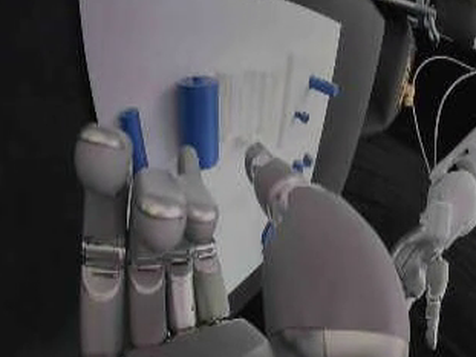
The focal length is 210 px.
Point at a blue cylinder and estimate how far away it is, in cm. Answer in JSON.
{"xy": [198, 118], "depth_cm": 15.0}
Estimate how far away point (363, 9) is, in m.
0.321
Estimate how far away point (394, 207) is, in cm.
130.5
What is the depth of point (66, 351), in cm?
17.7
